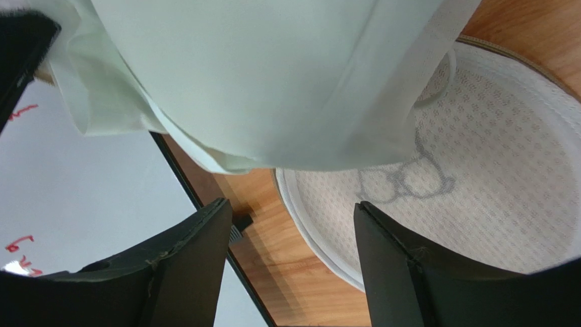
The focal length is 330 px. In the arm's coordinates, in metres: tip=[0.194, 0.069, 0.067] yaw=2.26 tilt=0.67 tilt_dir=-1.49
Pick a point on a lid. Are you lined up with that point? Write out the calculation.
Lid: pixel (496, 192)
Where the gripper would land if it went straight down: (344, 158)
Error right in the picture ≈ 0.077 m
Error up in the picture ≈ 0.004 m
Picture right, in the arm's axes = (cos(yaw), sin(yaw)) = (cos(2.26), sin(2.26)) = (-0.636, 0.772)
Picture up, in the arm's axes = (-sin(yaw), cos(yaw)) = (-0.772, -0.636)
Move = error right × picture right + error up × picture up = 0.077 × (-0.636, 0.772) + 0.004 × (-0.772, -0.636) = (-0.052, 0.057) m
Goal = tip + move = (0.194, 0.069) + (-0.052, 0.057) = (0.142, 0.126) m
Length of the move = √((-0.052)² + 0.057²) = 0.077 m
Lined up (within 0.02 m)? 0.077 ≥ 0.02, so no
